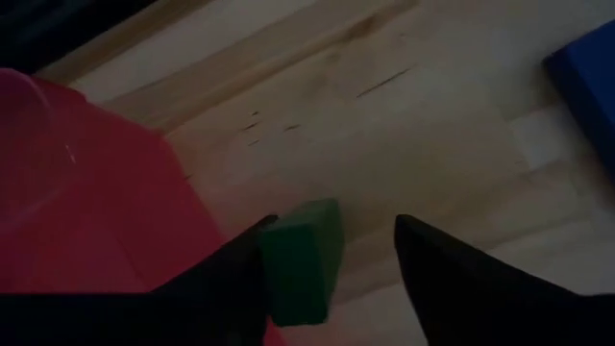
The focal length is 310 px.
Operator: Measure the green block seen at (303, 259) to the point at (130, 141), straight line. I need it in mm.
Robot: 103 mm.
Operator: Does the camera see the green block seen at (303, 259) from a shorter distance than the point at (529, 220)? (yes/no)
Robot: Yes.
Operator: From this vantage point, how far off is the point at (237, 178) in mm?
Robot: 160 mm.
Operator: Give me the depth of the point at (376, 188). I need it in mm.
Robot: 148 mm.
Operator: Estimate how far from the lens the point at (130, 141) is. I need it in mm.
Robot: 134 mm.
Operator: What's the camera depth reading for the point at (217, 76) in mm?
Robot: 162 mm.
